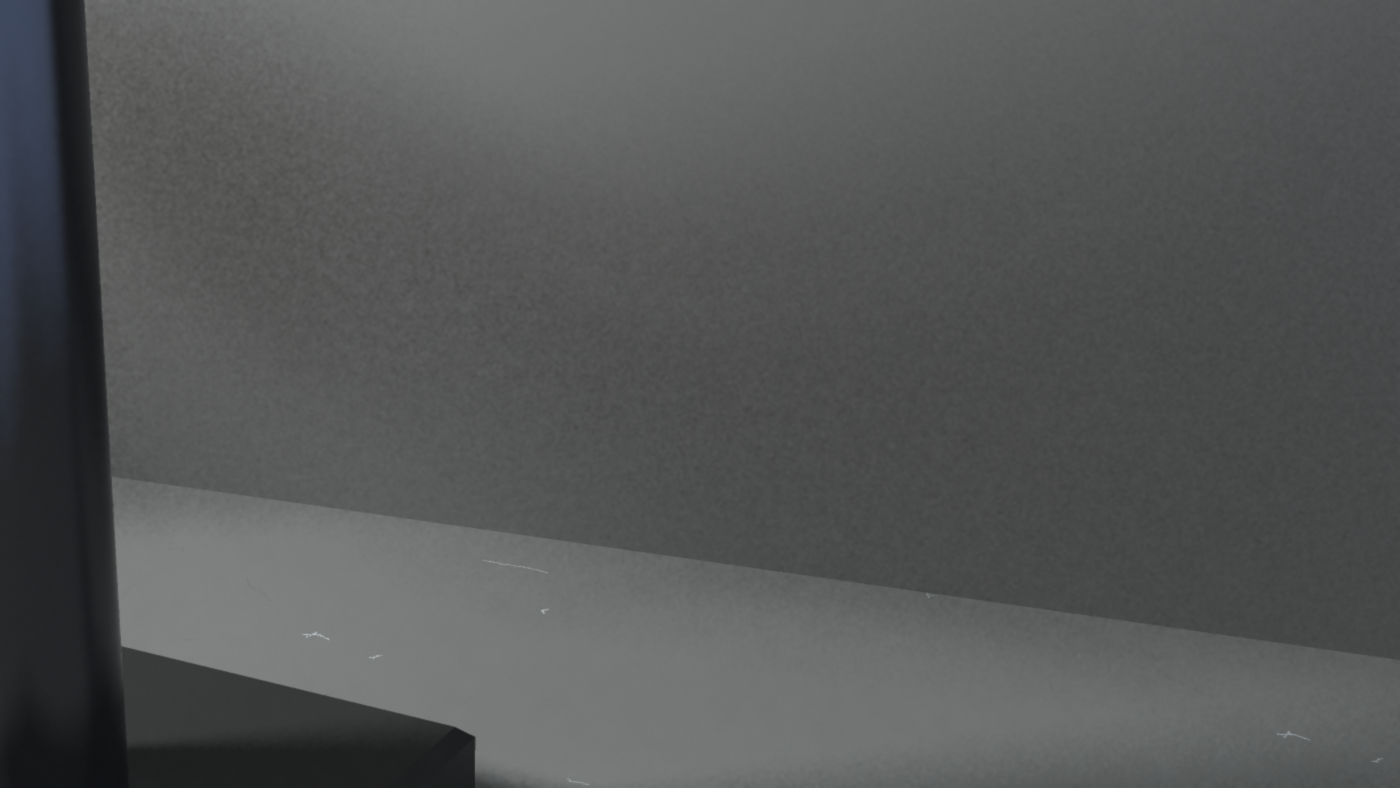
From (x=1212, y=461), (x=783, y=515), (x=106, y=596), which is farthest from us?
(x=783, y=515)

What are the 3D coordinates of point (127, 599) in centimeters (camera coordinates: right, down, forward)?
(-9.7, 3.5, 31.8)

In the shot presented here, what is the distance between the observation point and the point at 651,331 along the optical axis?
334mm

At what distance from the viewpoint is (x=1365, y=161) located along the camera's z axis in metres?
0.30

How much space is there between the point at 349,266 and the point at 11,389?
14.5cm

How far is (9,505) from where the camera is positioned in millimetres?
206

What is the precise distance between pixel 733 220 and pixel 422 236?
0.191ft

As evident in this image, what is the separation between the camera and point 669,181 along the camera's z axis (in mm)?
325

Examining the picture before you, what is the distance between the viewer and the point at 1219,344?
0.31m

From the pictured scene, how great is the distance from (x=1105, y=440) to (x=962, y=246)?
0.136 ft

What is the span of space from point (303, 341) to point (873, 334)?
4.26 inches

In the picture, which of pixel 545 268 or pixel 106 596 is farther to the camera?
pixel 545 268

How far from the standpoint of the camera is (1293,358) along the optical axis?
1.010 feet

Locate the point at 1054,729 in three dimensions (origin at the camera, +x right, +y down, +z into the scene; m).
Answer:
(0.055, 0.052, 0.289)

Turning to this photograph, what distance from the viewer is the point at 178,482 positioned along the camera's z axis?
0.37m

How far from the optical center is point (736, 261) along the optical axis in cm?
32.7

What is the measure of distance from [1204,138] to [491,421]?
13.6cm

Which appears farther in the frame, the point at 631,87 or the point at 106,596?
the point at 631,87

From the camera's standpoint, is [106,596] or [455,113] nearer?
[106,596]

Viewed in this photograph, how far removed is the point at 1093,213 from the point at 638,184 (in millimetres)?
78

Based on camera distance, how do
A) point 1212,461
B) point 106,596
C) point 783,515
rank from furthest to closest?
1. point 783,515
2. point 1212,461
3. point 106,596

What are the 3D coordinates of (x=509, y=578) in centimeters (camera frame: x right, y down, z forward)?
(-3.4, 3.3, 33.4)

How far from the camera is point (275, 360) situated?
355 millimetres
